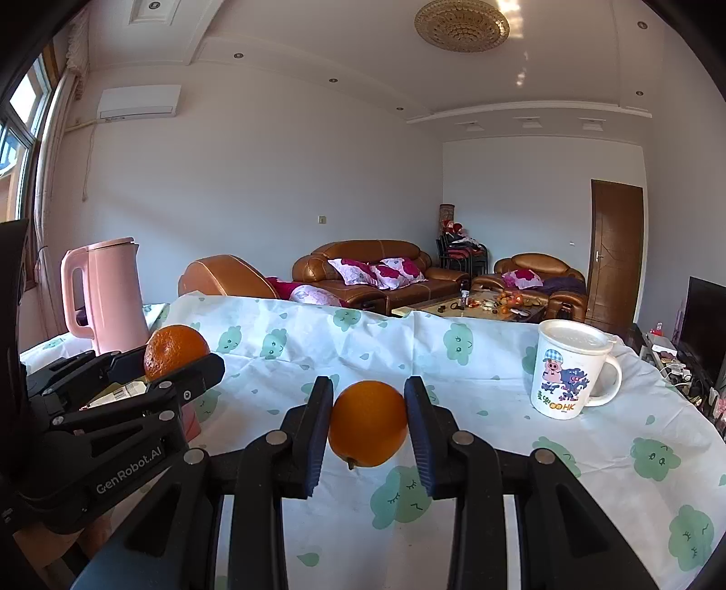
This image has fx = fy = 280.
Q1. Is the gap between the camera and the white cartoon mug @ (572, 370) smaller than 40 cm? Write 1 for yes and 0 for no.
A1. 1

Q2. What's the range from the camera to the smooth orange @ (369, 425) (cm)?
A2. Somewhere near 10 cm.

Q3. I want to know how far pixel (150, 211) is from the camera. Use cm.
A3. 173 cm from the camera.

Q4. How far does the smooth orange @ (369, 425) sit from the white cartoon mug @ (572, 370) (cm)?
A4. 25 cm

